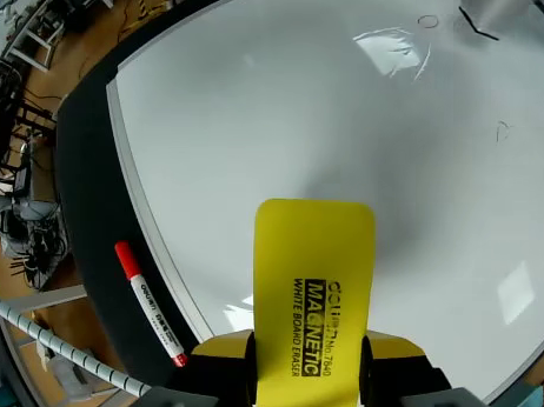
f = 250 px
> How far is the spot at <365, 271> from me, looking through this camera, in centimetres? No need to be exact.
9cm.
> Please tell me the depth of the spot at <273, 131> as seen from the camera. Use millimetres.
199mm.
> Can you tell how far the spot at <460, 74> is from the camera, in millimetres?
179mm.
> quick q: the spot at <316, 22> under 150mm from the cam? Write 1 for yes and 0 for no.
0
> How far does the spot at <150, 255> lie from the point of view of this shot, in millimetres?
206mm.
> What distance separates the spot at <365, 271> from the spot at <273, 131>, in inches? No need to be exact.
6in.
